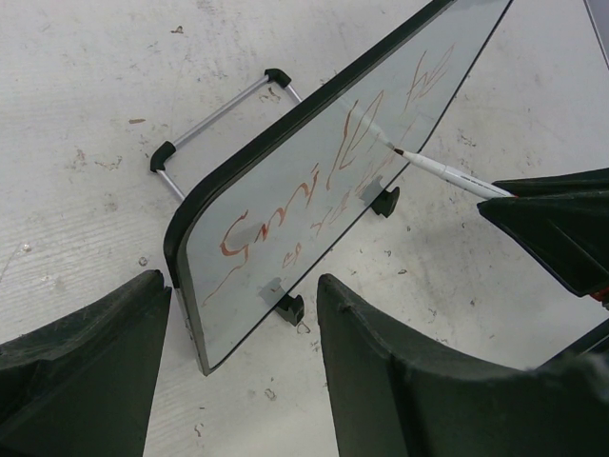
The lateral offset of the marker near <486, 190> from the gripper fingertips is 6.2 in right.
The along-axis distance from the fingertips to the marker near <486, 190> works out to 4.5 in.
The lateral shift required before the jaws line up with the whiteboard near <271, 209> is 0.5 in right.
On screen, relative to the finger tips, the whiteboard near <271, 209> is higher.
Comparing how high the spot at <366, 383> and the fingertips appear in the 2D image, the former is lower.
